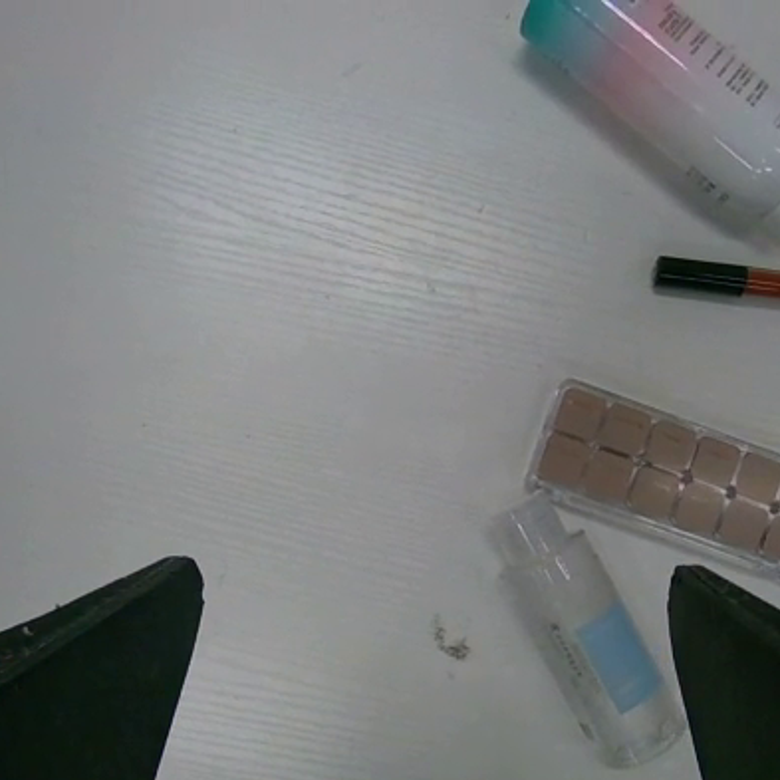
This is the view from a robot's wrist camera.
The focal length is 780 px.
Input: The brown palette stays still: does the gripper need to go right to line up with it?
Output: yes
Input: If the gripper travels 16 centimetres the way it's pointing, do its fingertips pass the point level with the blue label?
Output: yes
Input: Which lateral direction in the image, right or left, should the blue label be shifted to align with the gripper?
Output: left
Input: To get the blue label to the brown palette, which way does it have to go in the frame: down or up?
Output: up
Input: Would the fingertips undershoot the brown palette if the gripper advanced 7 centimetres?
Output: yes
